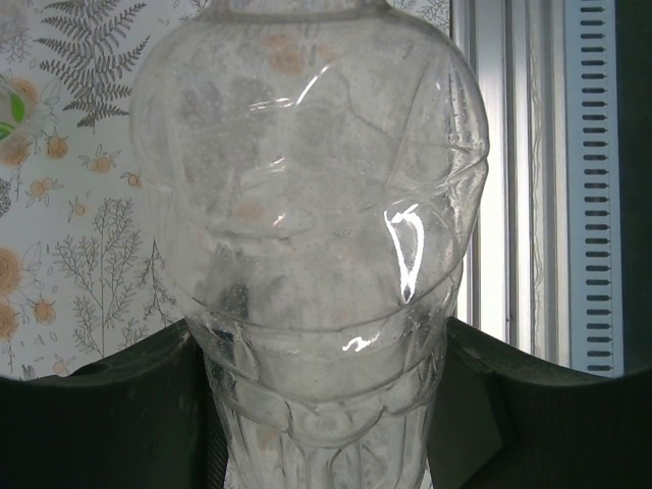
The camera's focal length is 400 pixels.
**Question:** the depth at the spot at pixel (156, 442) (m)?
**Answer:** 0.073 m

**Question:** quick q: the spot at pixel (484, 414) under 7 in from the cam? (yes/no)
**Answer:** yes

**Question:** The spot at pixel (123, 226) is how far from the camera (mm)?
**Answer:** 332 mm

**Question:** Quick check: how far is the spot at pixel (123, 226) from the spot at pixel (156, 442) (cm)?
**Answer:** 29.7 cm

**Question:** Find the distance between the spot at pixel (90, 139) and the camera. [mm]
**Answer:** 336 mm

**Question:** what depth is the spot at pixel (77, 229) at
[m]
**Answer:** 0.333 m

